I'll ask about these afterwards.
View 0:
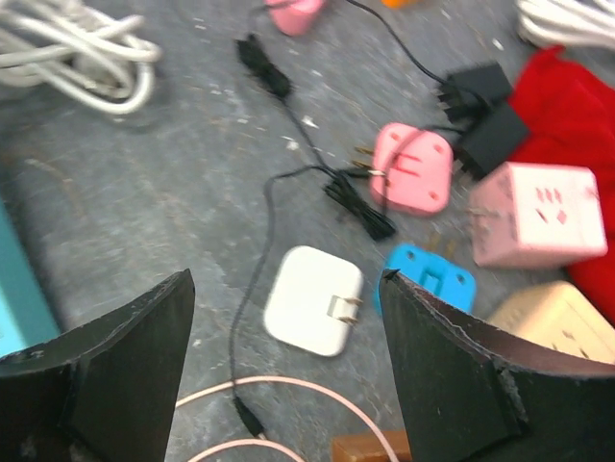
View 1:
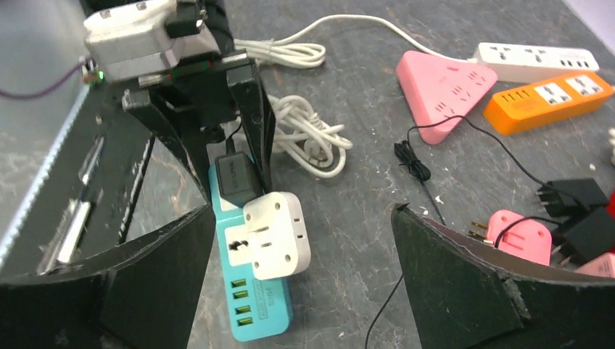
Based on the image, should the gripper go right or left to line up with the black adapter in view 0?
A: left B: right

B

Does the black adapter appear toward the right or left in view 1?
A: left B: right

B

